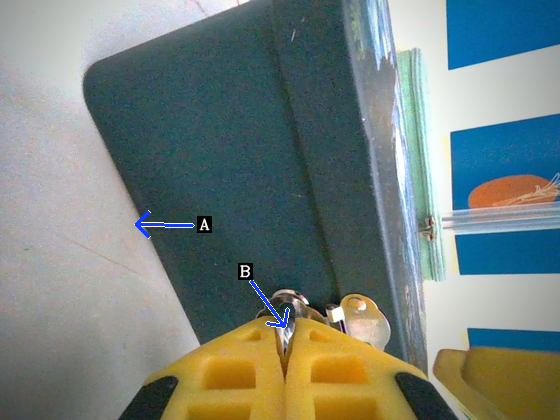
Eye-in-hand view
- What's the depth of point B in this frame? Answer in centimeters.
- 8.3 centimeters
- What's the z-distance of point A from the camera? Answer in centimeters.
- 10.6 centimeters
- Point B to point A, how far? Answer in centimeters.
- 5.6 centimeters
